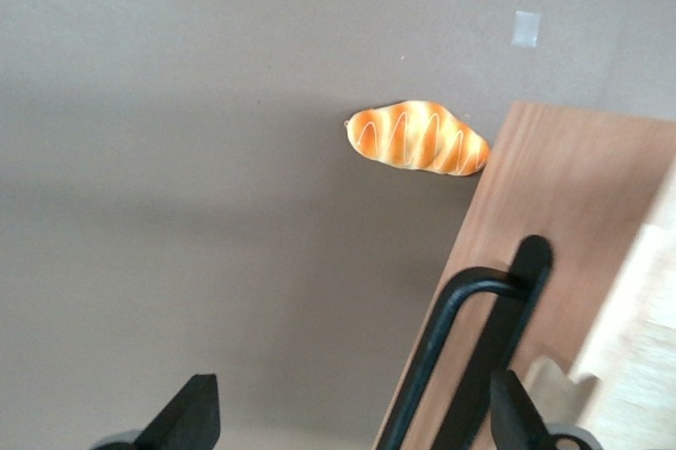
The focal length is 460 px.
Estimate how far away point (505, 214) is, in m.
0.22
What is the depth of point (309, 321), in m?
0.48
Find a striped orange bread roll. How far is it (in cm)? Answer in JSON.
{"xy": [407, 134], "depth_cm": 40.3}
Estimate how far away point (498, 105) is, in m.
0.44
